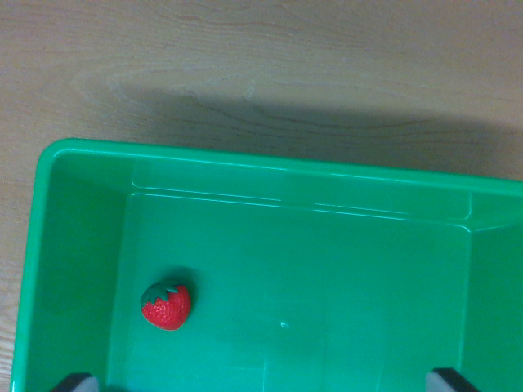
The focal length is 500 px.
(1) Suppose you stand behind the camera facing the same way. Which shoulder, left or right, is the red strawberry near 166,301 closer to?
Solution: Left
(2) For the red strawberry near 166,301 to be deleted by the crop, which half of the frame should be trimmed off, right or left?
Solution: Left
